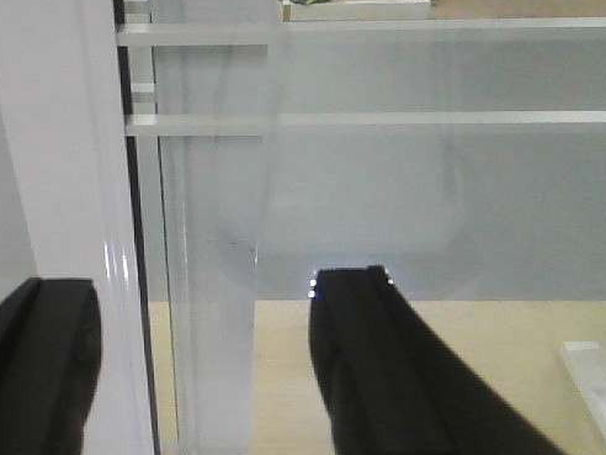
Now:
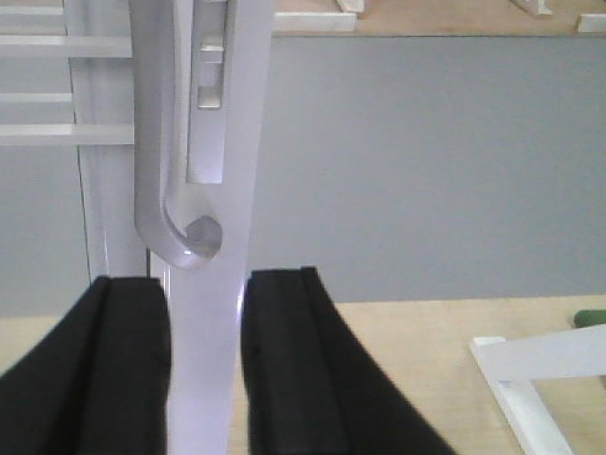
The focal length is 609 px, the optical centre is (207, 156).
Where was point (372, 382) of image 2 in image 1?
on the gripper
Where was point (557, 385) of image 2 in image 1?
out of view
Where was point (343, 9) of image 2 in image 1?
out of view
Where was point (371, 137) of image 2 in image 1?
[448, 129]
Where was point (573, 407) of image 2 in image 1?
out of view
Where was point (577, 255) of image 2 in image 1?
out of view
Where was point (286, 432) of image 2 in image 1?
on the gripper
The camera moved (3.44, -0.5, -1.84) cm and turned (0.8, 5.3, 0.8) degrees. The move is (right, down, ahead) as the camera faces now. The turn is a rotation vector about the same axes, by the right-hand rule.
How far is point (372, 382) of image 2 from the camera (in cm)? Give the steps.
In image 1: it moves with the camera, so can't triangulate
Estimated depth ≈ 8.3 cm
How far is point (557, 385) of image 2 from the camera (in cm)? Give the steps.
In image 1: out of view, so can't triangulate
Estimated depth ≈ 122.4 cm
